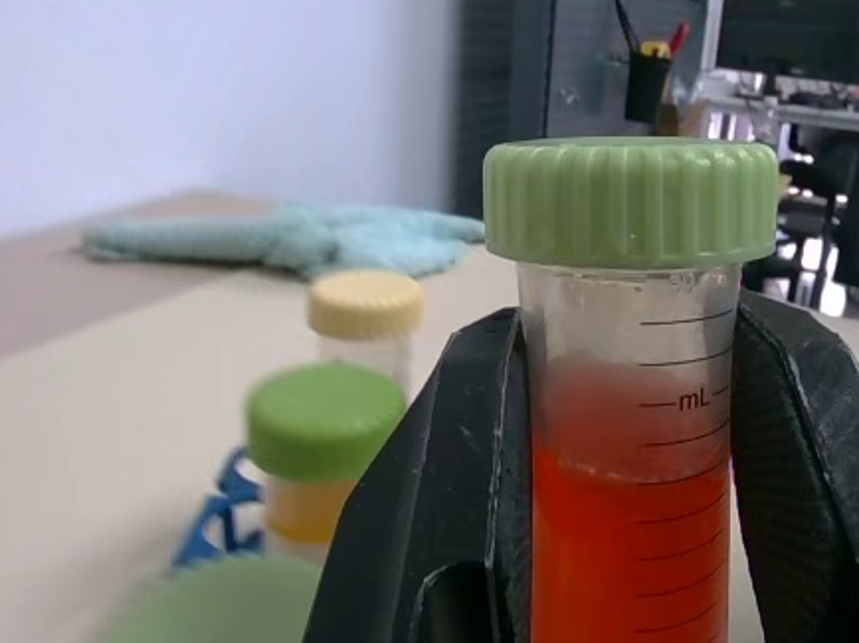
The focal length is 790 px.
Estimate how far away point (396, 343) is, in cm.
23.7
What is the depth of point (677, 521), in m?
0.09
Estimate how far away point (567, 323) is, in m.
0.09
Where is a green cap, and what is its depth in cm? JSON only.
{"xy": [644, 204], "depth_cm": 7.5}
